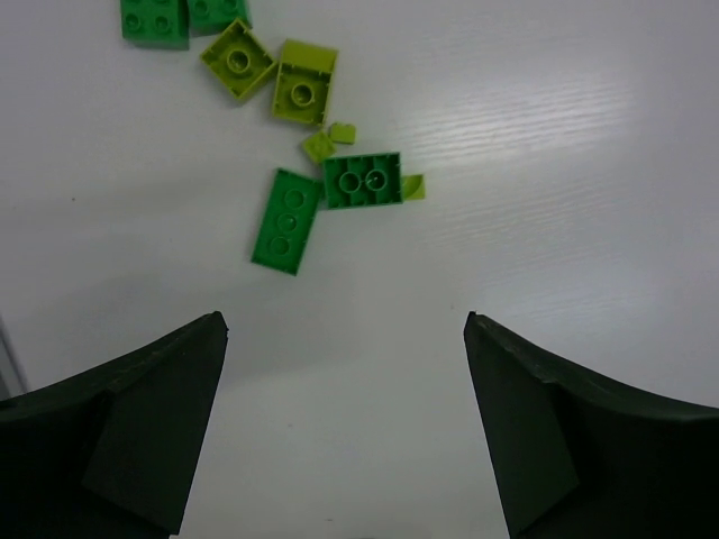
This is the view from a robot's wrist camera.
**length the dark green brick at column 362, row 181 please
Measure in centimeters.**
about 4.8cm

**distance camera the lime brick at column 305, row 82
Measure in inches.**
about 10.1in

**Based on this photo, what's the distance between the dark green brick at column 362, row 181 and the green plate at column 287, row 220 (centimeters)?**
about 5.5cm

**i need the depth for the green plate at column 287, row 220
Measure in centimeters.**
about 28.4cm

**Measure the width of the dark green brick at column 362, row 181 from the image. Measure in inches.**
about 1.2in

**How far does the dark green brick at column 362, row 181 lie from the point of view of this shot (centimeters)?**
about 27.3cm

